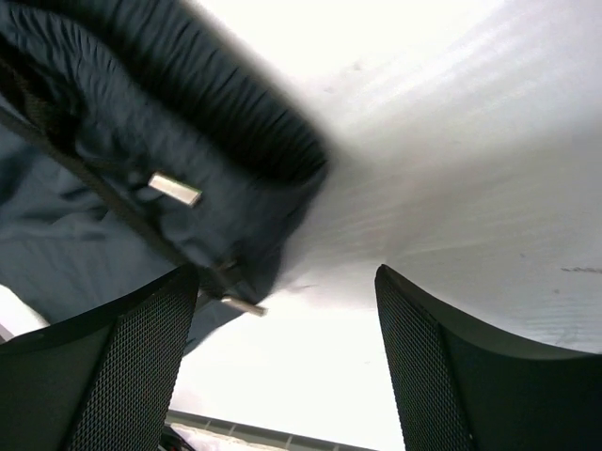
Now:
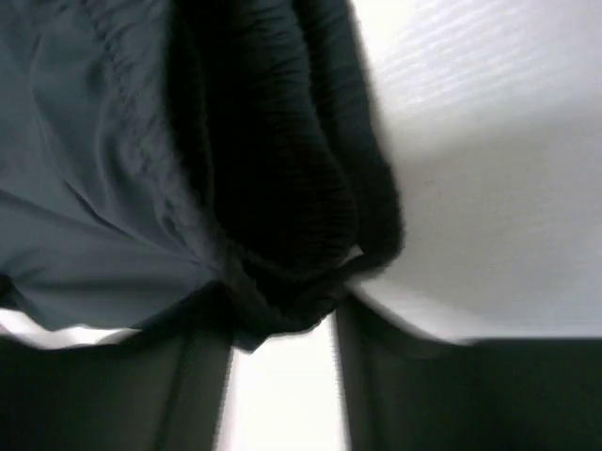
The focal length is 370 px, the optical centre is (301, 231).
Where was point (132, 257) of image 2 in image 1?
out of view
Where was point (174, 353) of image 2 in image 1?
on the gripper
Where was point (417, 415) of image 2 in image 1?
on the gripper
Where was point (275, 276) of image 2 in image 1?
moved
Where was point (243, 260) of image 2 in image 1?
moved
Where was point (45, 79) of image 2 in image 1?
out of view
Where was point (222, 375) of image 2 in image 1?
on the gripper
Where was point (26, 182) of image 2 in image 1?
out of view
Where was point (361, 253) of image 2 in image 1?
moved
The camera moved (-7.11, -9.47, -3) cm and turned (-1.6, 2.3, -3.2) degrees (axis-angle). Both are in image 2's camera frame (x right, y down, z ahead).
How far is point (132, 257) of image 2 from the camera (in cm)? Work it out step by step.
Same point in image 1: out of view, so can't triangulate
Estimated depth ≈ 21.0 cm
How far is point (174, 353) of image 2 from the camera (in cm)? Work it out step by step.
Same point in image 1: it moves with the camera, so can't triangulate
Estimated depth ≈ 6.9 cm
